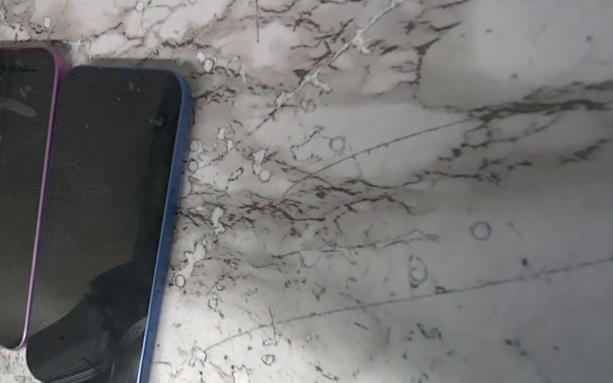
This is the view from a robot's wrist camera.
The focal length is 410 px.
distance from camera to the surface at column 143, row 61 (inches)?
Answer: 7 inches
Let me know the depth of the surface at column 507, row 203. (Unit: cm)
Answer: 15 centimetres
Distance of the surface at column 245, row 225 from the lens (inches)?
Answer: 6 inches
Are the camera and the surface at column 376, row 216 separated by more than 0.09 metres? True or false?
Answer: true
